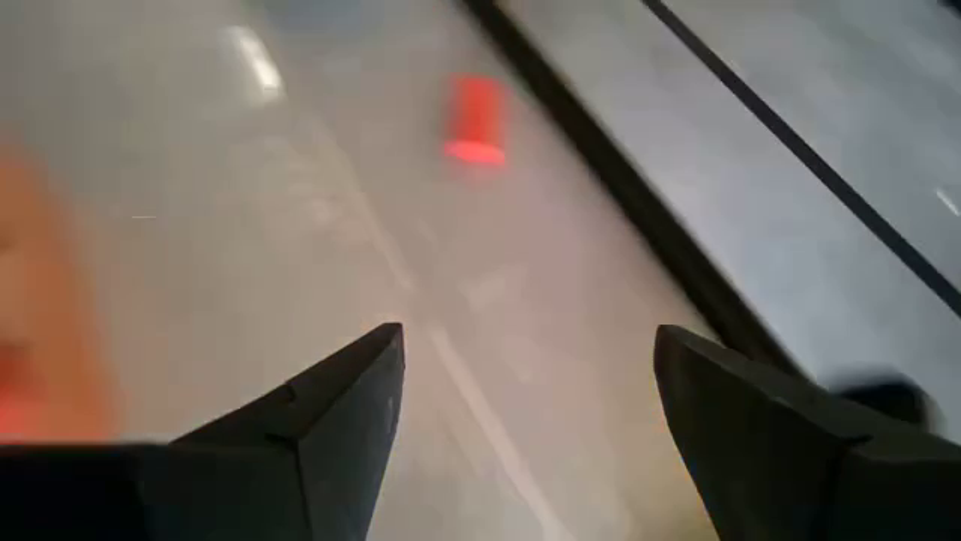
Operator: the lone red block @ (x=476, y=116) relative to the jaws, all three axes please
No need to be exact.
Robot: left: 1 centimeter, then up: 4 centimeters, then forward: 25 centimeters
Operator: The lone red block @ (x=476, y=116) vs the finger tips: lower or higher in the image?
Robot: higher
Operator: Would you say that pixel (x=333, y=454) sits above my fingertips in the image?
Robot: no
